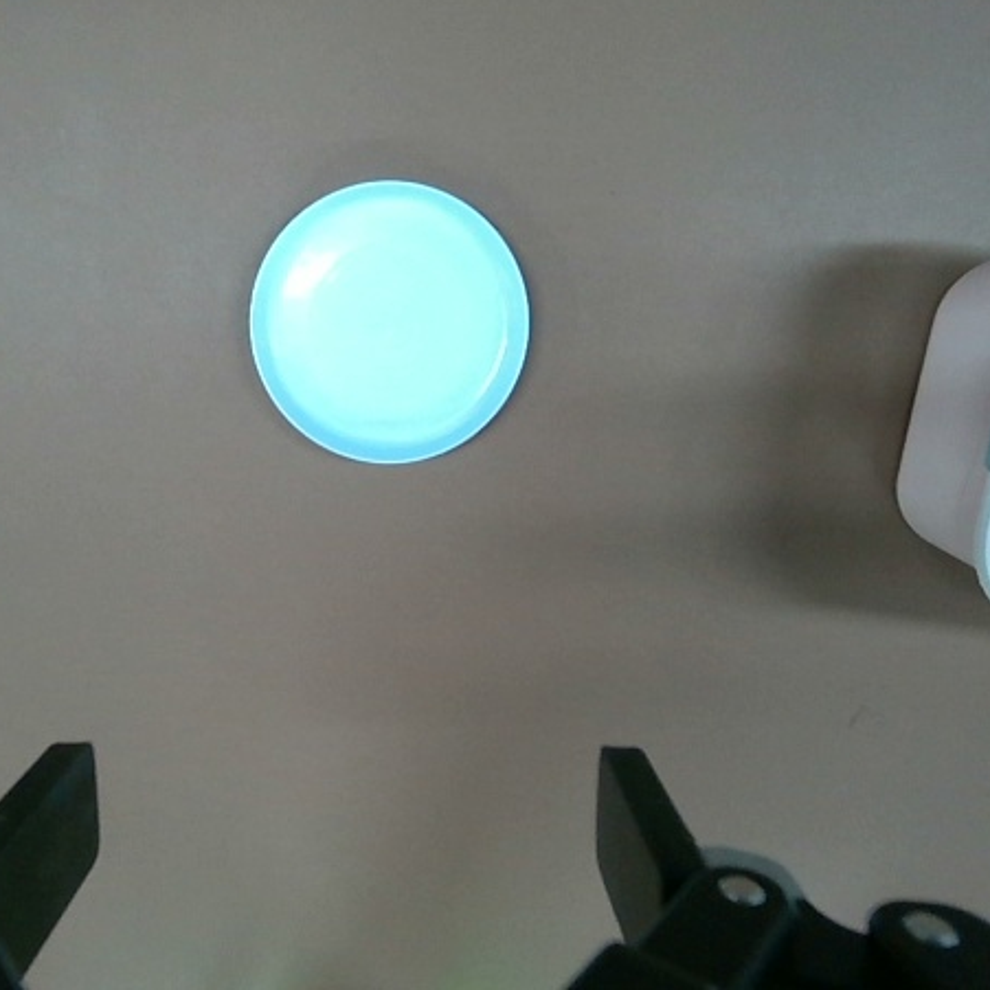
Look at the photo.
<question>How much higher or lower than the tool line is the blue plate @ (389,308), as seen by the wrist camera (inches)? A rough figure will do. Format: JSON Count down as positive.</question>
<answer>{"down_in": -5}</answer>
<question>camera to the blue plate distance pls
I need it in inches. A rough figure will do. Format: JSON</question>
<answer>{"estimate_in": 22}</answer>
